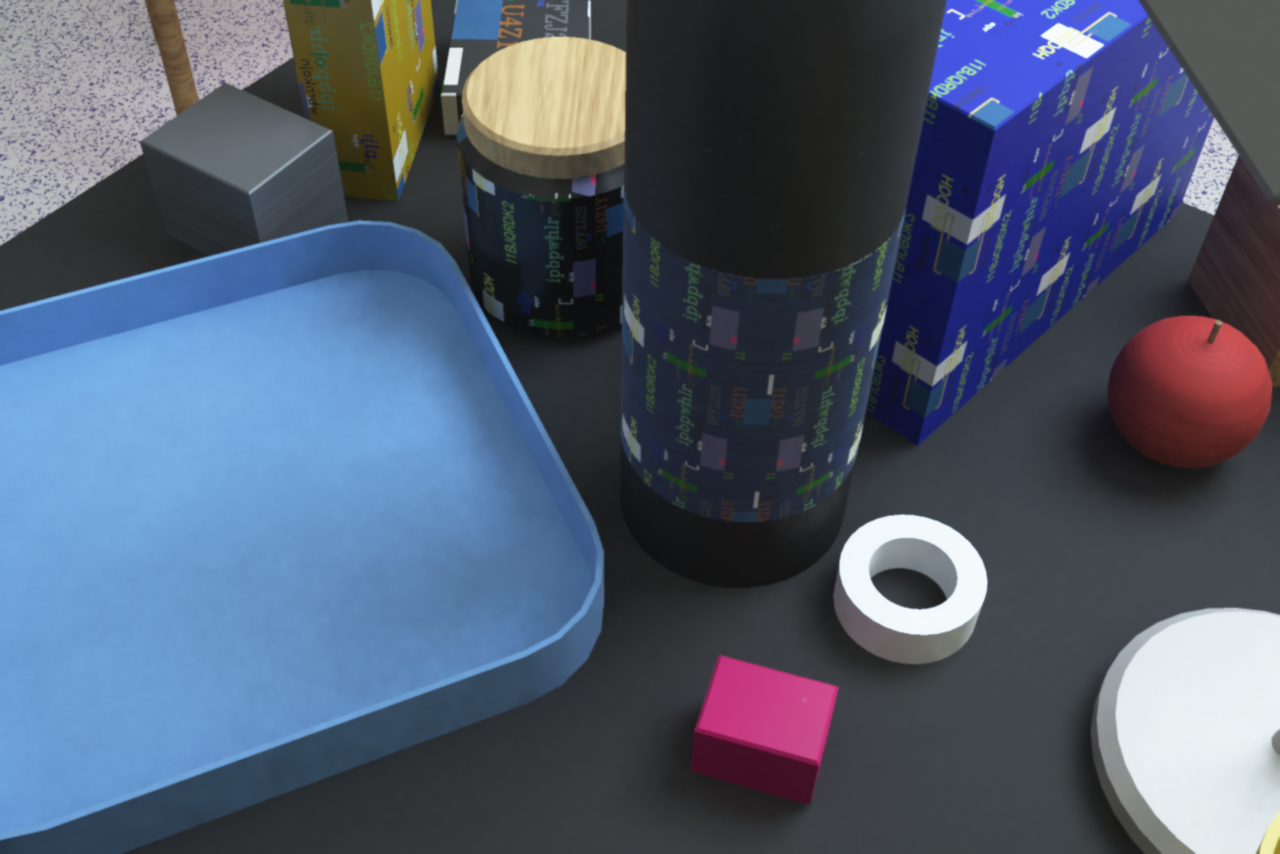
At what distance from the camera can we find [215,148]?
62.1cm

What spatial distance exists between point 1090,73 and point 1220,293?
171mm

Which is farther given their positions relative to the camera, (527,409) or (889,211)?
(527,409)

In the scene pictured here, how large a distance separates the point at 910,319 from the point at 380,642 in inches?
9.01

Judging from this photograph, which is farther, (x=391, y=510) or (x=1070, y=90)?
(x=391, y=510)

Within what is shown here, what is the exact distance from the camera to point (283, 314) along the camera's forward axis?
62.7 centimetres

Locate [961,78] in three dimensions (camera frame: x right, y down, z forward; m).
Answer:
(0.108, -0.117, 0.487)

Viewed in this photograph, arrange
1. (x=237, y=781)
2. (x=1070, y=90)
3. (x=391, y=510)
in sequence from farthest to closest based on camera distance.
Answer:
(x=391, y=510) → (x=1070, y=90) → (x=237, y=781)

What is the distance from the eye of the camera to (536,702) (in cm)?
50.6

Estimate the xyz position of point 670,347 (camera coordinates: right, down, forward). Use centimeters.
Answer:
(1.0, -2.5, 46.0)

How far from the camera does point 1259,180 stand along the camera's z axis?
9.15 inches

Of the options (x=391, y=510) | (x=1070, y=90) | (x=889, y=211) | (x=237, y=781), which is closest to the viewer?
(x=889, y=211)

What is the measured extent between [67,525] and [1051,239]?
1.293ft

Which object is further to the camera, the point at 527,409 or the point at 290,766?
the point at 527,409

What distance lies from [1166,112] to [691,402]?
0.852 feet

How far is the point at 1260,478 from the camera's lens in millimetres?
579

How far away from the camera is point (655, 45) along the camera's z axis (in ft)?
1.266

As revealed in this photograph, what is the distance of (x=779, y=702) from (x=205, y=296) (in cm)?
31.1

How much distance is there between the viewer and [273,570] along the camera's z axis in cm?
53.7

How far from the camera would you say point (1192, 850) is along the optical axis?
454mm

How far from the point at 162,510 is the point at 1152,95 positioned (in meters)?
0.414

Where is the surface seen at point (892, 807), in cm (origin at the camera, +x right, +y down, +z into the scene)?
(8.4, 12.6, 48.2)

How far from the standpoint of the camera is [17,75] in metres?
1.921
